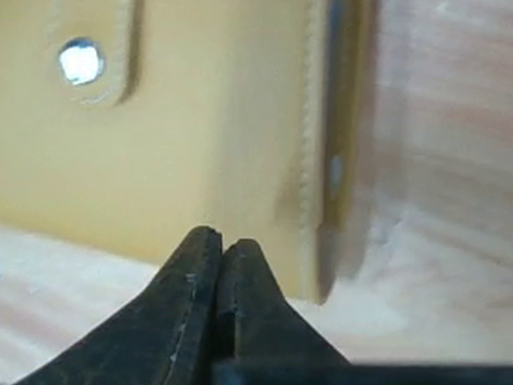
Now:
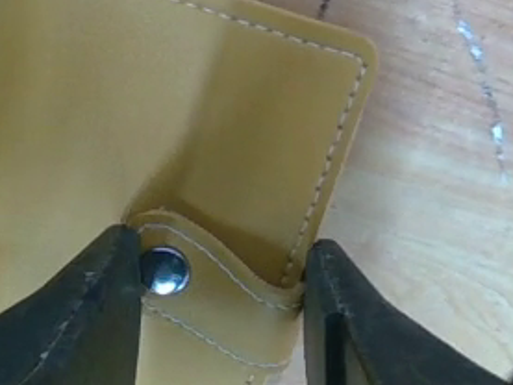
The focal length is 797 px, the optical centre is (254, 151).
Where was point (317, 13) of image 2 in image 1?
out of view
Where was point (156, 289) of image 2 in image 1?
moved
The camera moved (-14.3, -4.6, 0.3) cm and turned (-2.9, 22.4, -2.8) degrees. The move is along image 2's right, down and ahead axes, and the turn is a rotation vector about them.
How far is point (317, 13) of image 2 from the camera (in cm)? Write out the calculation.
In image 1: out of view, so can't triangulate
Depth by eye ≈ 15.0 cm
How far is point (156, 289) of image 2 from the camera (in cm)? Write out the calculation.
In image 1: it moved, so can't triangulate
Depth by eye ≈ 14.6 cm
